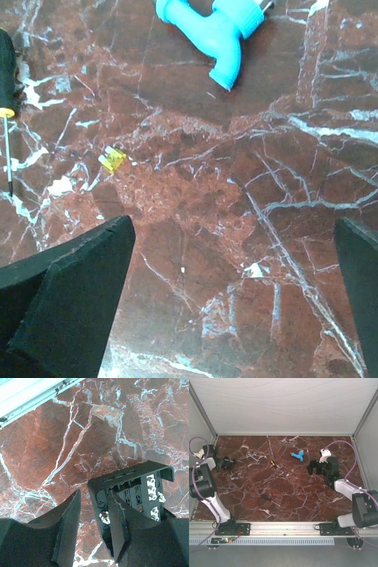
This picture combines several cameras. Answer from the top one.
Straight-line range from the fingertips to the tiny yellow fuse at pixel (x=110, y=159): 6.4 in.
